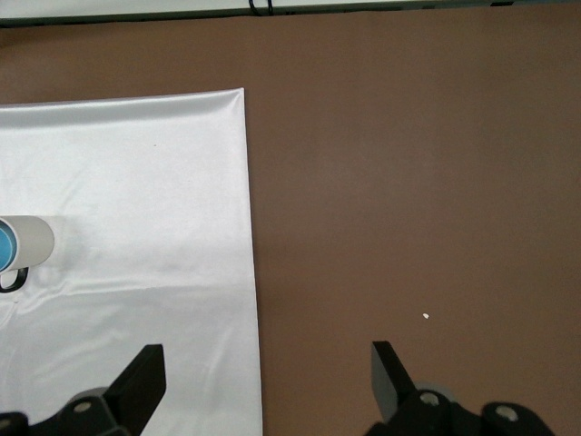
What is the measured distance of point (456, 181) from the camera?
0.607 metres

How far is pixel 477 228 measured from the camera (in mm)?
610

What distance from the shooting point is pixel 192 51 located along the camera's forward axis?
1.975ft

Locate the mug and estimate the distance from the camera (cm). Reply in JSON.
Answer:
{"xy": [33, 239], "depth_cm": 56.2}

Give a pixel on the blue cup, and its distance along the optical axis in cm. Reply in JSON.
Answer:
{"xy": [4, 245], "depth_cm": 51.7}

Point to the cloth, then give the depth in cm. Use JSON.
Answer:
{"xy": [136, 181], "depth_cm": 61.0}

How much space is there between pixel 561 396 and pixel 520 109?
0.512 m

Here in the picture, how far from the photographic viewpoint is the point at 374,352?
14.3 centimetres

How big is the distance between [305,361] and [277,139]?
393mm

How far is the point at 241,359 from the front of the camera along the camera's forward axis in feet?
2.040

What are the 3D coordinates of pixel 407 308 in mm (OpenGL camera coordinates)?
(201, -157, -617)

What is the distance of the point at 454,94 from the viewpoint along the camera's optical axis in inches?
23.66

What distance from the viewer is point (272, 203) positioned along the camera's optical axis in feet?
2.008

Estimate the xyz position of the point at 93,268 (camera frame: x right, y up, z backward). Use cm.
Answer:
(-35.2, -8.7, -61.7)

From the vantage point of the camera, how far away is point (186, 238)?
0.614 meters

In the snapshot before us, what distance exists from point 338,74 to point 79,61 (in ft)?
1.474

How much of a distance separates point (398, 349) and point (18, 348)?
26.68 inches
